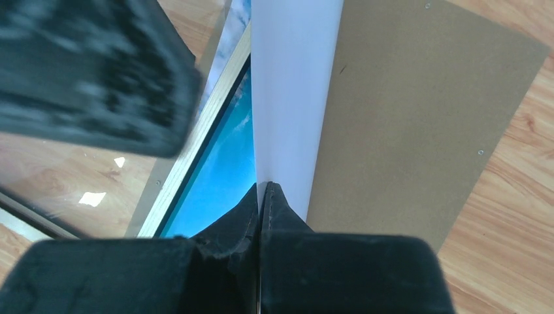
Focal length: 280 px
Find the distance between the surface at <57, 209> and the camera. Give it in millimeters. Its depth is about 310 mm.
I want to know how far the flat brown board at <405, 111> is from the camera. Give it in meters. Around 0.278 m.
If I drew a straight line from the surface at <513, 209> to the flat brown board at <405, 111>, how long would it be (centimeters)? It's about 14.8 cm.
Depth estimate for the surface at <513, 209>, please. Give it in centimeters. It's roughly 28.0 cm from the lens.
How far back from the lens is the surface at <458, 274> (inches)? About 11.3 in.
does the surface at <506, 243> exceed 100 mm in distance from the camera Yes
